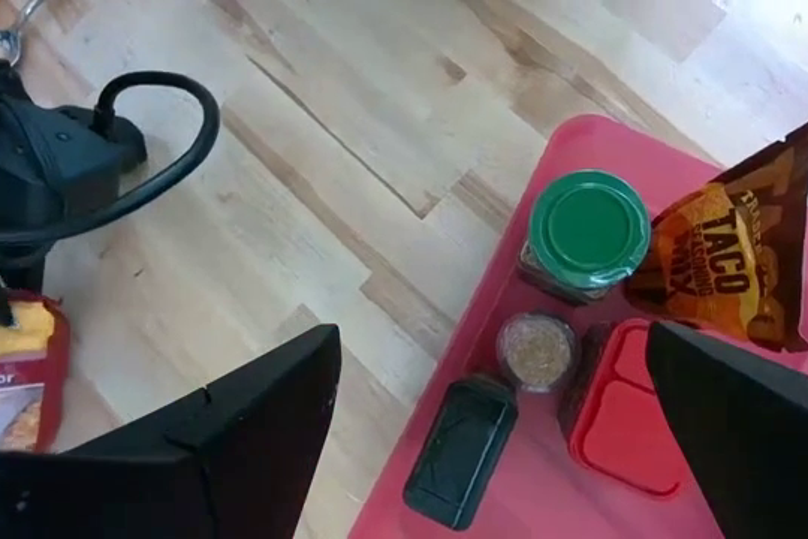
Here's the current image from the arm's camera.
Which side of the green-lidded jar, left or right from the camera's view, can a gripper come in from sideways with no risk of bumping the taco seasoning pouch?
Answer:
Left
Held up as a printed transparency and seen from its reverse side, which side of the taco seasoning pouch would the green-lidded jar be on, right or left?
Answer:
Right
